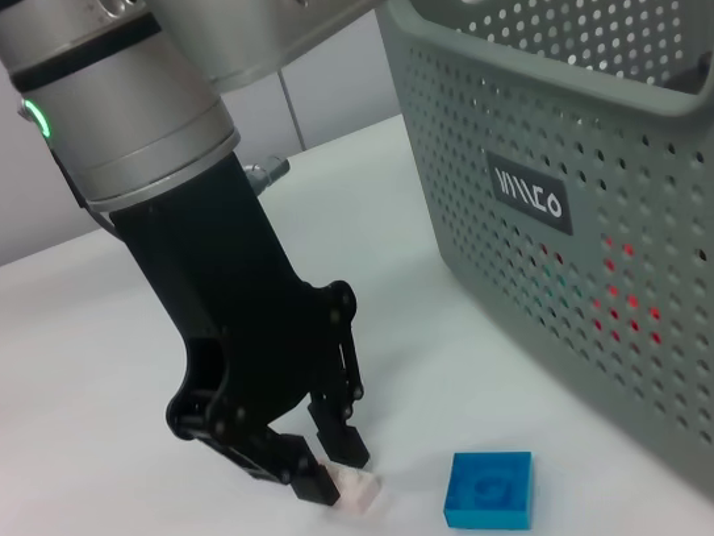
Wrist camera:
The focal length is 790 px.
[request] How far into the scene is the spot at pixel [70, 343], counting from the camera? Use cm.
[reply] About 51.3 cm
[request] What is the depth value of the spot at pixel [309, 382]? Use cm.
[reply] About 30.0 cm
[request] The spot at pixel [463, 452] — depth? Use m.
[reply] About 0.339 m
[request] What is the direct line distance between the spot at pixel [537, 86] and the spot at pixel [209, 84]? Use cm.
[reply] About 10.2 cm
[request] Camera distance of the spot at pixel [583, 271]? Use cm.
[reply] About 28.5 cm
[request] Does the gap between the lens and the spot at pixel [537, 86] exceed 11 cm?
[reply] Yes
